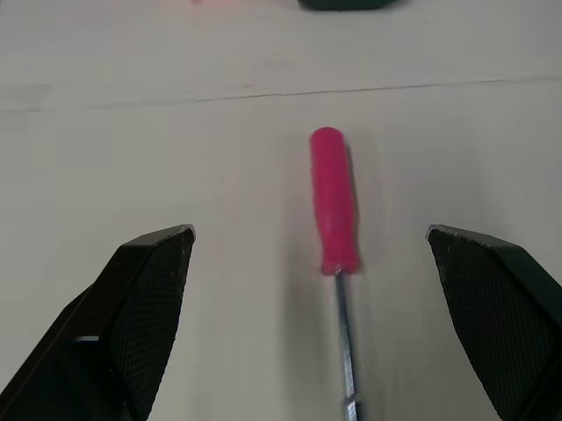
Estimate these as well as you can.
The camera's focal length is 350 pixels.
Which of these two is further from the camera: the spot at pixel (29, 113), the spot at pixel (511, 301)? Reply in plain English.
The spot at pixel (29, 113) is further.
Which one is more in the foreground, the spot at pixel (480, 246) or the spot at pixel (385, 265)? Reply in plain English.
The spot at pixel (480, 246), by the look of it.
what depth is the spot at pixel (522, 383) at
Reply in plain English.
Maybe 6.2 cm.
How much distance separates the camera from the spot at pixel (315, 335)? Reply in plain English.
Maybe 16.3 cm.
